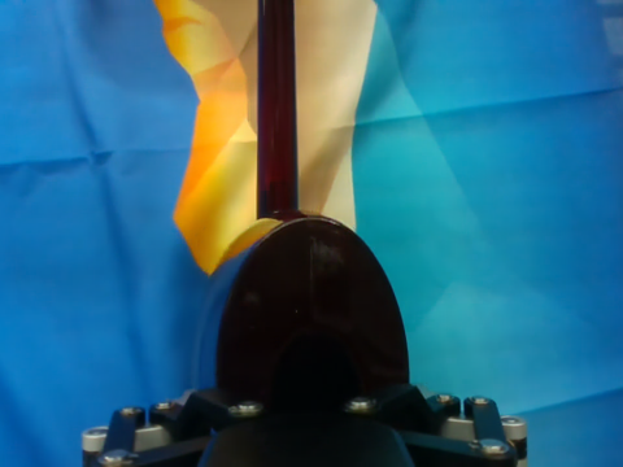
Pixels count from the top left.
Query: What depth does the camera see point (x=464, y=177) at in inches? Answer in JSON.
Result: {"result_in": 16.3}
Query: What's the depth of point (x=56, y=49) in this frame in inches? Answer in JSON.
Result: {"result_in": 15.3}
Query: From the camera, how far is point (x=386, y=240) in inches? Answer in JSON.
Result: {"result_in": 16.1}
Query: How far away does point (x=322, y=140) sit from the point where this was shot in inches? Answer in JSON.
Result: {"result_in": 15.6}
Query: Work out how far point (x=447, y=135) is from the camera's viewpoint. Give it in inches. Answer in JSON.
Result: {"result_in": 16.3}
Query: Compute the depth of point (x=34, y=309) in camera coordinates. Give it in inches. Answer in JSON.
Result: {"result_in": 15.1}
